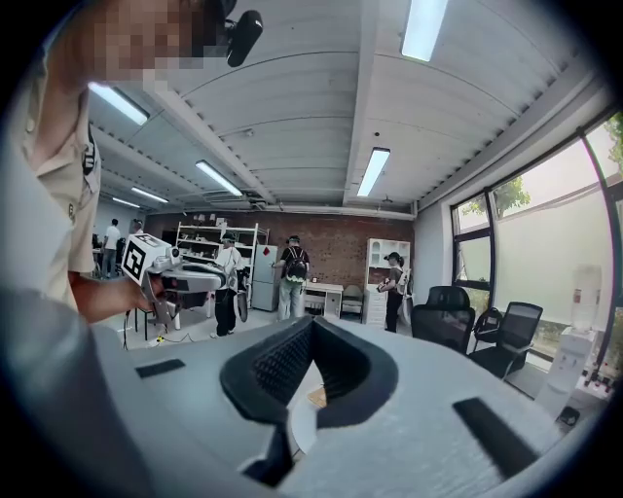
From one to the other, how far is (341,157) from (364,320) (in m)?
3.169

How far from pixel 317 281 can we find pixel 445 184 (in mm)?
3521

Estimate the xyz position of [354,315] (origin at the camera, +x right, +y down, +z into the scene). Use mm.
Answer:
(994, 1679, 3250)

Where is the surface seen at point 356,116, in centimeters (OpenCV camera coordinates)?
(42.8, -127.4, 113.9)

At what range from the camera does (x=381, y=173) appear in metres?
2.333

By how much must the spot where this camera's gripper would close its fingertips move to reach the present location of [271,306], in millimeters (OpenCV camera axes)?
(-963, 1366, 3073)

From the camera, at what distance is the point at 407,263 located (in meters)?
3.160

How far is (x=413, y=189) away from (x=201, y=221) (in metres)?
5.647

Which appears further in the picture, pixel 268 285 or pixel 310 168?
pixel 268 285

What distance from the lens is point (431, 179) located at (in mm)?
2139

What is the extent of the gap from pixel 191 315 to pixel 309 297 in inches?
103.88

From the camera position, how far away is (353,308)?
10.664 ft

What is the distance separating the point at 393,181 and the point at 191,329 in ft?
14.525

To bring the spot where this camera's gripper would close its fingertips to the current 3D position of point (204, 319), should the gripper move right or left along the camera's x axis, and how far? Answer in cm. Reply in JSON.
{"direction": "left", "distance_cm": 201.0}

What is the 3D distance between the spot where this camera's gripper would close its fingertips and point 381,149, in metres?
1.876

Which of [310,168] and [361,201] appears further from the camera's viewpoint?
[361,201]

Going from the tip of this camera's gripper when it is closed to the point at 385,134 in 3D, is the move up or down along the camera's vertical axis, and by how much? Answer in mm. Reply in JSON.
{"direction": "up", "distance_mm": 1449}

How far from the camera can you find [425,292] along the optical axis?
2664 millimetres

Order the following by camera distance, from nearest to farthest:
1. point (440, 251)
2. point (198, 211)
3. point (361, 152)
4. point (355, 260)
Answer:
point (361, 152)
point (440, 251)
point (355, 260)
point (198, 211)

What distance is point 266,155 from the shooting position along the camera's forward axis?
216.0 cm

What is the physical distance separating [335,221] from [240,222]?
280.0 cm

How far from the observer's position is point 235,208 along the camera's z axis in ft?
13.629

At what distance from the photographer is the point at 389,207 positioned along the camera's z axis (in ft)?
12.019

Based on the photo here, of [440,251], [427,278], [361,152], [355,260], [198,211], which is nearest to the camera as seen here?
[361,152]

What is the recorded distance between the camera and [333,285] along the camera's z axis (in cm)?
352.0

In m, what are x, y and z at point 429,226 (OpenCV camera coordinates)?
(2.608, -0.434, 2.776)

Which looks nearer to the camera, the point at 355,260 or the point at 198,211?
the point at 355,260
